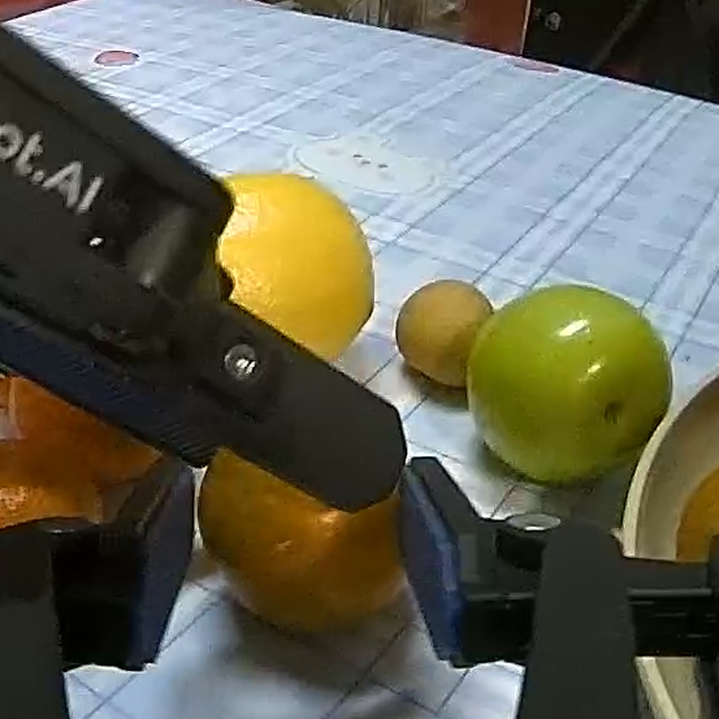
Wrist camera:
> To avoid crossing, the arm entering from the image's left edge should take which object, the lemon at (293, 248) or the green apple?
the lemon
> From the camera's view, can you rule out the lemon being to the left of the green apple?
no
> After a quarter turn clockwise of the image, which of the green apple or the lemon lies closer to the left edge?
the green apple
